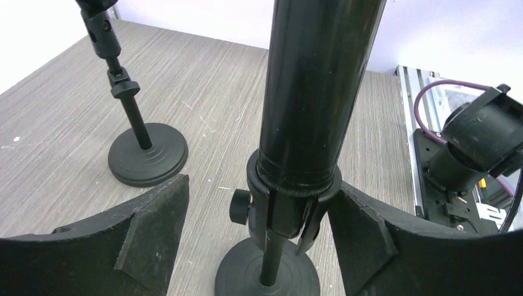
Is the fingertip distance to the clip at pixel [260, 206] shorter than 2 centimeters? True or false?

false

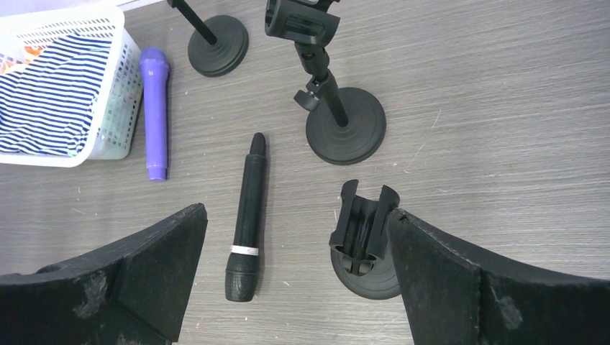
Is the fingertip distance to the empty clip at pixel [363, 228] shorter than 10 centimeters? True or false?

true

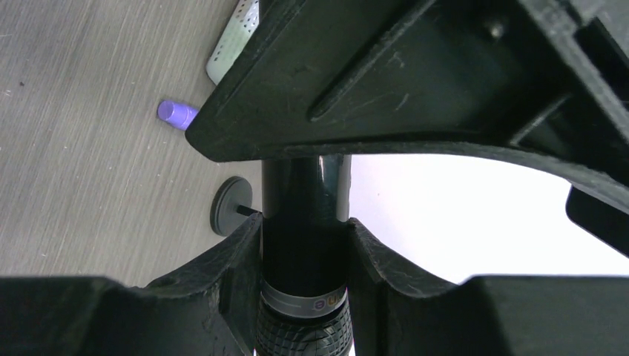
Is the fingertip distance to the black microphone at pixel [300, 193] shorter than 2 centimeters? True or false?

false

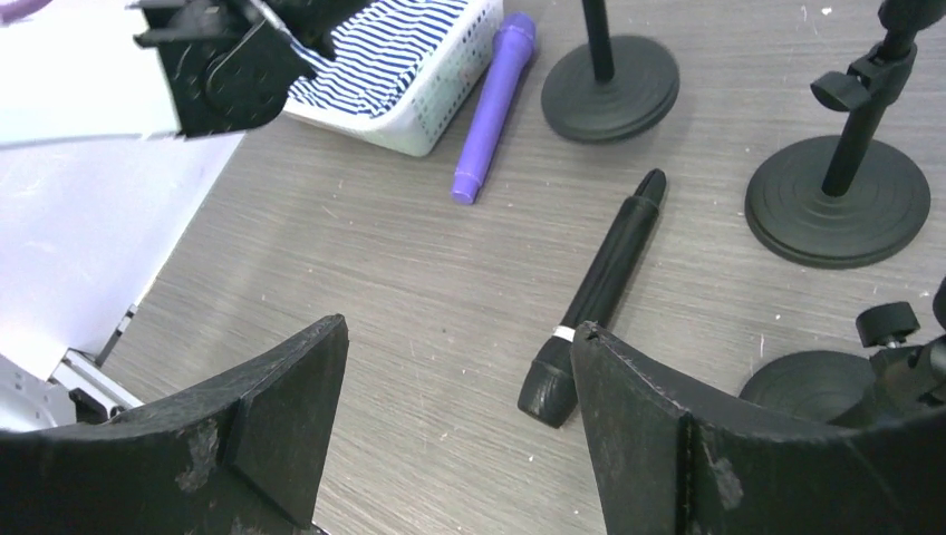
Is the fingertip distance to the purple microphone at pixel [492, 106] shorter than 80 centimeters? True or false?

true

